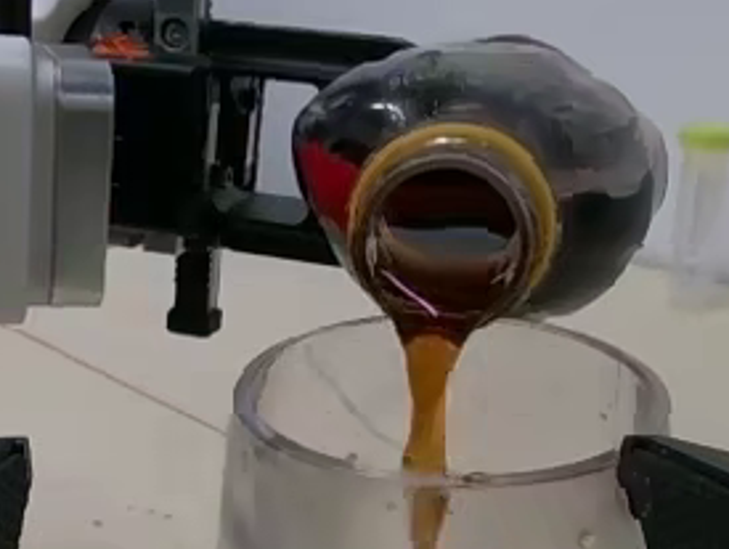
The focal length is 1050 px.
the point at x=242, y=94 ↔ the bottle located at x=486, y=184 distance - 4 inches.
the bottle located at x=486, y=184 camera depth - 5 inches.
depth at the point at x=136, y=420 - 21 inches.
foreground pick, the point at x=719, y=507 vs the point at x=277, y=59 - The point at x=719, y=507.
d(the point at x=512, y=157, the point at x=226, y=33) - 4 inches.
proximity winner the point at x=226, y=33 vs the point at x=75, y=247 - The point at x=75, y=247.
